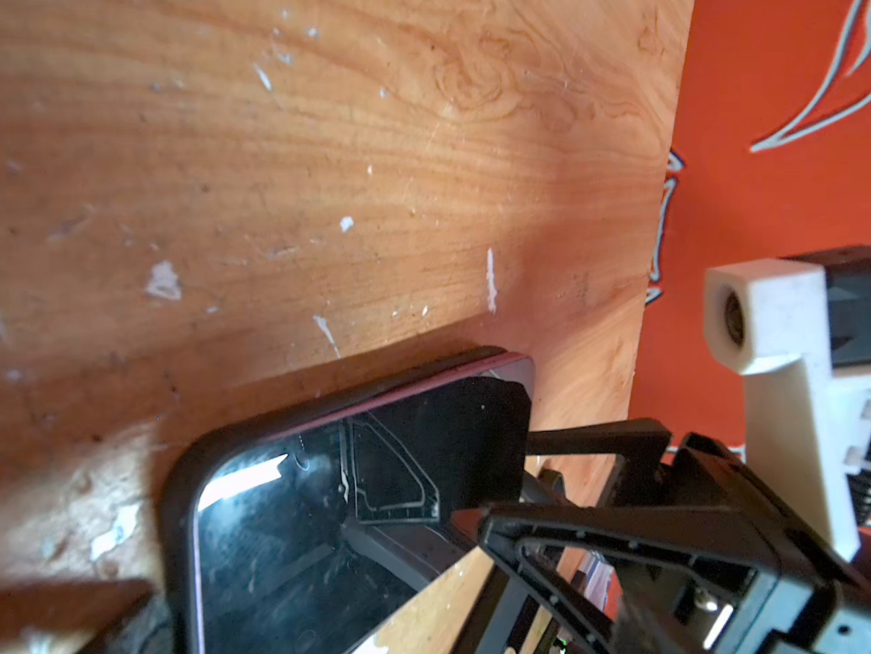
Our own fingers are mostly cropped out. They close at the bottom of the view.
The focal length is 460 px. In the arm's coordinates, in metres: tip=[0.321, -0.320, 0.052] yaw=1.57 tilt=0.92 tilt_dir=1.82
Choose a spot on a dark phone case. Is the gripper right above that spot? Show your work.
Dark phone case: pixel (221, 443)
Where the gripper would land: (285, 558)
Error right in the picture ~ -0.011 m
Error up in the picture ~ 0.032 m
Picture right, in the arm's axes = (cos(yaw), sin(yaw)) = (cos(1.57), sin(1.57)) = (0.001, 1.000)
Picture up, in the arm's axes = (-sin(yaw), cos(yaw)) = (-1.000, 0.001)
Move = error right * picture right + error up * picture up = -0.011 * (0.001, 1.000) + 0.032 * (-1.000, 0.001) = (-0.032, -0.011) m
Goal = tip + move = (0.321, -0.320) + (-0.032, -0.011) = (0.289, -0.331) m
Distance to move = sqrt((-0.032)**2 + (-0.011)**2) = 0.034 m
Lined up (within 0.02 m)? 0.034 >= 0.02, so no
